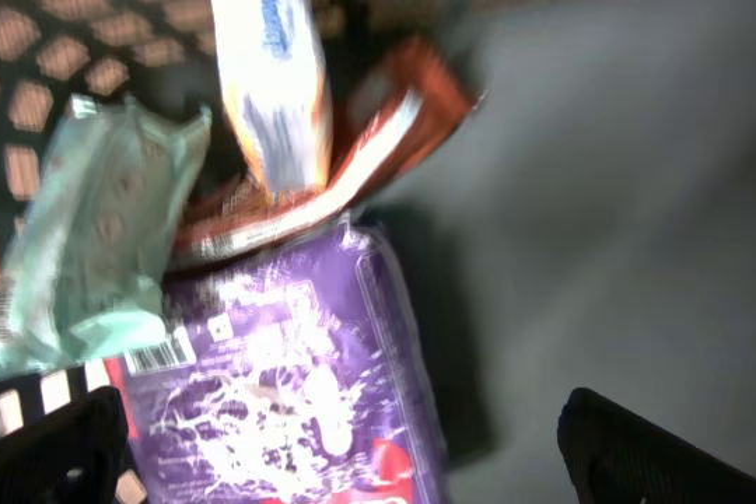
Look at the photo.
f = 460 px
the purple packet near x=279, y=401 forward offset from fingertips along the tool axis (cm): 5.2
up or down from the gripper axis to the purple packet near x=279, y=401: down
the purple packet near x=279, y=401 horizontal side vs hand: left
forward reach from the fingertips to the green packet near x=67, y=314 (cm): 5.5
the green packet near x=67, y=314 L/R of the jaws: left
